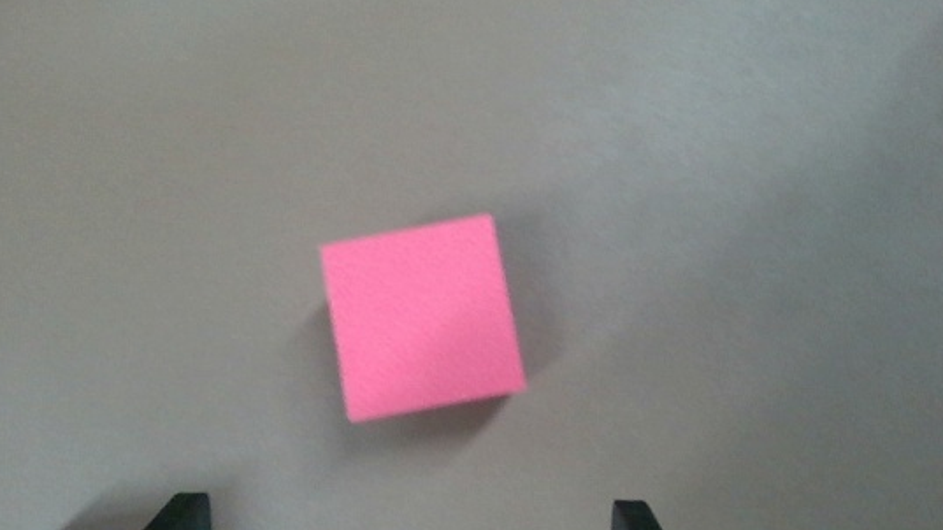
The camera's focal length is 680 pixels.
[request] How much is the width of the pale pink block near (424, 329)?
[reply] Just about 5.8 centimeters.
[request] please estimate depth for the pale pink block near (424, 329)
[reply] 22.1 centimeters or so.
